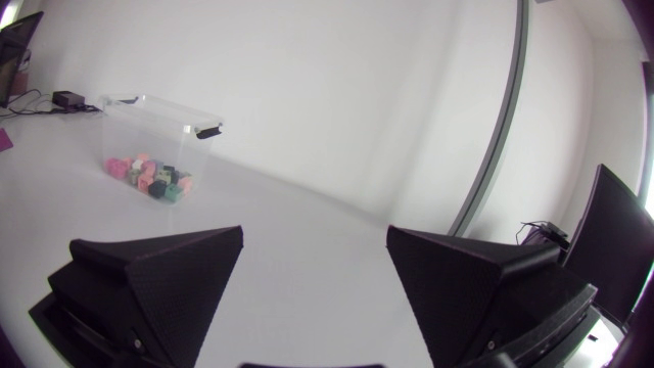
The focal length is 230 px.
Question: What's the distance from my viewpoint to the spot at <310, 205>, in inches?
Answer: 26.7

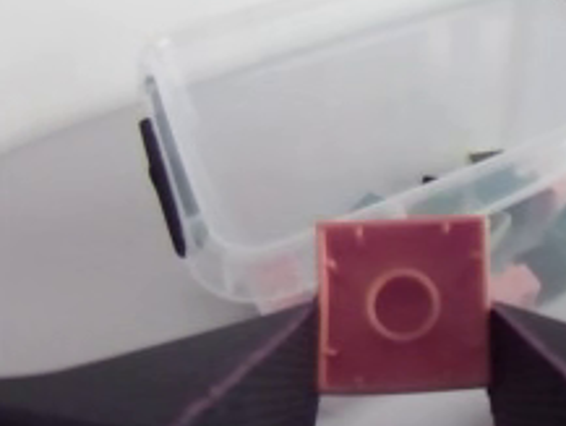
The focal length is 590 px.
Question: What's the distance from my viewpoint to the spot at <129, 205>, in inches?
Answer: 19.6

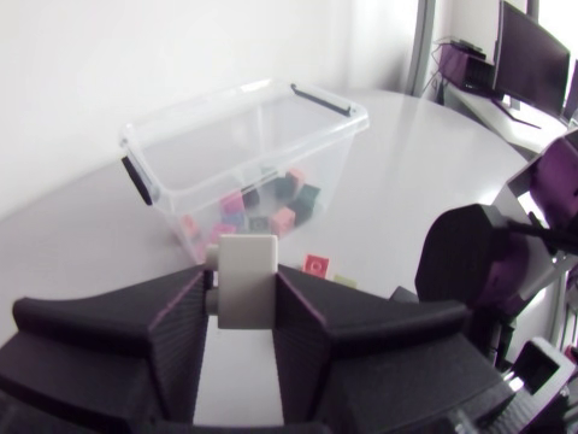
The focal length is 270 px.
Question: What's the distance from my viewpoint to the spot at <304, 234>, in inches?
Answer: 16.3

